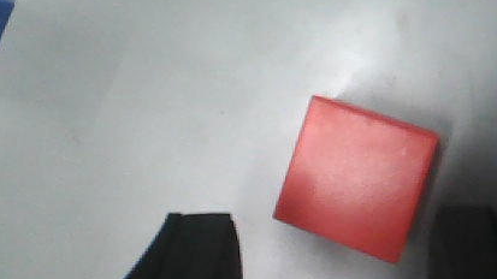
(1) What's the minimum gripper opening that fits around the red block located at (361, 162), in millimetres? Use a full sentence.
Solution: The red block located at (361, 162) is approximately 33 mm in width.
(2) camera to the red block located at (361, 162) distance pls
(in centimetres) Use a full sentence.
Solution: The red block located at (361, 162) is at a depth of 15.0 cm.
